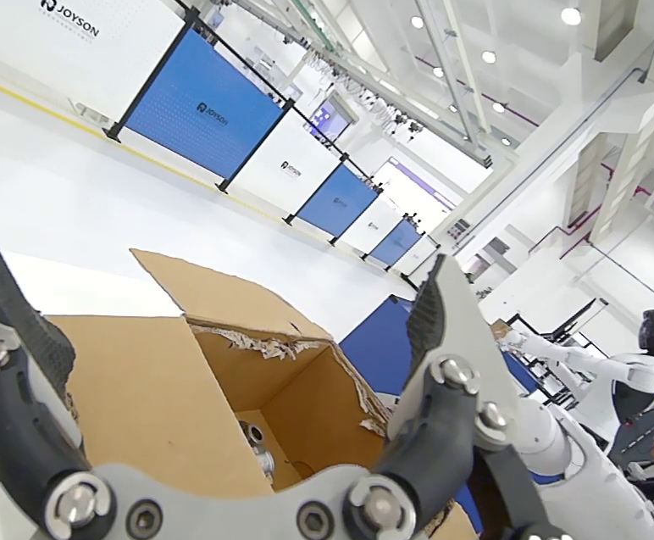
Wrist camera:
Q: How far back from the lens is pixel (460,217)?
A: around 8150mm
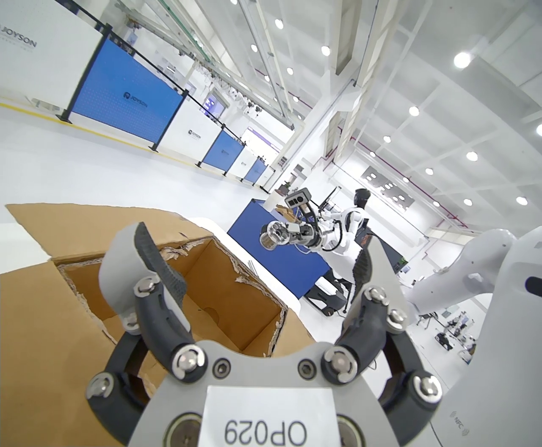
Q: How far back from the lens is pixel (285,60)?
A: around 6525mm
